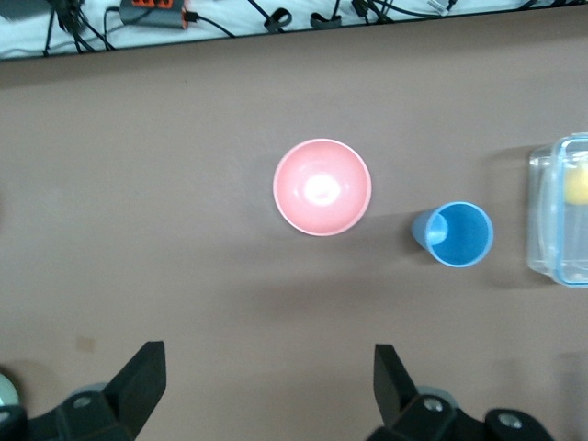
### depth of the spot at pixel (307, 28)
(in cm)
54.0 cm

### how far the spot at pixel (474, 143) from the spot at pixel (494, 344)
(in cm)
31.6 cm

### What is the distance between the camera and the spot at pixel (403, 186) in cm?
54.7 cm

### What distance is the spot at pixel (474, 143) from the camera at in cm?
54.2 cm

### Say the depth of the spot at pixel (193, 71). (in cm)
54.6 cm

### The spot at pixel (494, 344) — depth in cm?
55.6 cm

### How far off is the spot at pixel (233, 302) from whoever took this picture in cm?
56.2 cm

